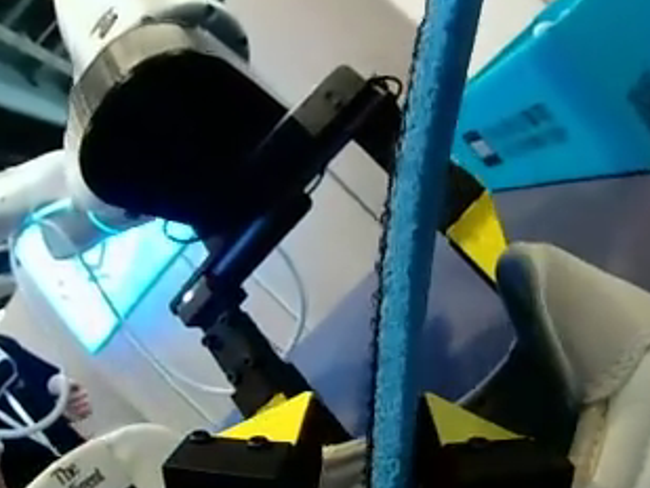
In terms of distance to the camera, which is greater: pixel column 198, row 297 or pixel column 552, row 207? Pixel column 552, row 207 is deeper.
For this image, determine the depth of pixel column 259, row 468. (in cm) The depth is 7.9 cm.
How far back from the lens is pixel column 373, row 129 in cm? Around 16.8 cm.
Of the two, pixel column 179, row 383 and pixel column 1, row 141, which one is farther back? It's pixel column 1, row 141.
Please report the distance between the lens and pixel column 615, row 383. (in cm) It's about 7.9 cm away.
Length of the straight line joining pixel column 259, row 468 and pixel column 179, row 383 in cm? Roughly 200.2 cm.
